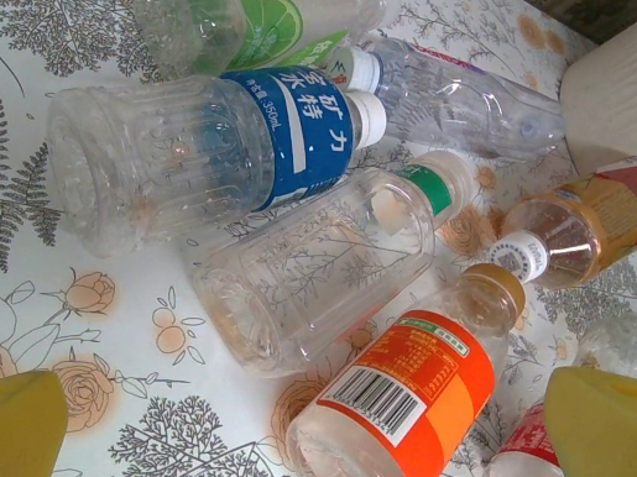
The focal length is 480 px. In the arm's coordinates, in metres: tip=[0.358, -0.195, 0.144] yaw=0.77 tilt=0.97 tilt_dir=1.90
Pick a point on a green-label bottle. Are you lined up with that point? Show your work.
Green-label bottle: at (255, 5)
Where the gripper would land if lowered straight down: (138, 405)
Error right in the image: about 0.018 m
Error up in the image: about 0.168 m
Image right, in the arm's axes = (cos(yaw), sin(yaw)) = (cos(0.77), sin(0.77)) = (0.718, 0.696)
Image up, in the arm's axes = (-sin(yaw), cos(yaw)) = (-0.696, 0.718)
Move = error right * image right + error up * image up = 0.018 * (0.718, 0.696) + 0.168 * (-0.696, 0.718) = (-0.104, 0.133) m
New position = tip + move = (0.358, -0.195) + (-0.104, 0.133) = (0.254, -0.062) m
Length of the move = sqrt((-0.104)^2 + 0.133^2) = 0.169 m
Lined up (within 0.02 m)? 0.169 >= 0.02, so no
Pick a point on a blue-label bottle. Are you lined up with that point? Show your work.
Blue-label bottle: at (193, 155)
Where the gripper would land if lowered straight down: (138, 405)
Error right in the image: about -0.003 m
Error up in the image: about 0.086 m
Image right, in the arm's axes = (cos(yaw), sin(yaw)) = (cos(0.77), sin(0.77)) = (0.718, 0.696)
Image up, in the arm's axes = (-sin(yaw), cos(yaw)) = (-0.696, 0.718)
Move = error right * image right + error up * image up = -0.003 * (0.718, 0.696) + 0.086 * (-0.696, 0.718) = (-0.062, 0.060) m
New position = tip + move = (0.358, -0.195) + (-0.062, 0.060) = (0.296, -0.135) m
Length of the move = sqrt((-0.062)^2 + 0.060^2) = 0.086 m
Lined up (within 0.02 m)? 0.086 >= 0.02, so no
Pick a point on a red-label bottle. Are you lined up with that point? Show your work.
Red-label bottle: at (526, 467)
Where the gripper would land if lowered straight down: (138, 405)
Error right in the image: about 0.190 m
Error up in the image: about -0.031 m
Image right, in the arm's axes = (cos(yaw), sin(yaw)) = (cos(0.77), sin(0.77)) = (0.718, 0.696)
Image up, in the arm's axes = (-sin(yaw), cos(yaw)) = (-0.696, 0.718)
Move = error right * image right + error up * image up = 0.190 * (0.718, 0.696) + (-0.031) * (-0.696, 0.718) = (0.158, 0.110) m
New position = tip + move = (0.358, -0.195) + (0.158, 0.110) = (0.516, -0.085) m
Length of the move = sqrt(0.158^2 + 0.110^2) = 0.193 m
Lined up (within 0.02 m)? 0.193 >= 0.02, so no
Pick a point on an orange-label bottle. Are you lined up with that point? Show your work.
Orange-label bottle: at (402, 407)
Where the gripper would land if lowered straight down: (138, 405)
Error right in the image: about 0.086 m
Error up in the image: about -0.001 m
Image right, in the arm's axes = (cos(yaw), sin(yaw)) = (cos(0.77), sin(0.77)) = (0.718, 0.696)
Image up, in the arm's axes = (-sin(yaw), cos(yaw)) = (-0.696, 0.718)
Move = error right * image right + error up * image up = 0.086 * (0.718, 0.696) + (-0.001) * (-0.696, 0.718) = (0.062, 0.059) m
New position = tip + move = (0.358, -0.195) + (0.062, 0.059) = (0.420, -0.136) m
Length of the move = sqrt(0.062^2 + 0.059^2) = 0.086 m
Lined up (within 0.02 m)? 0.086 >= 0.02, so no
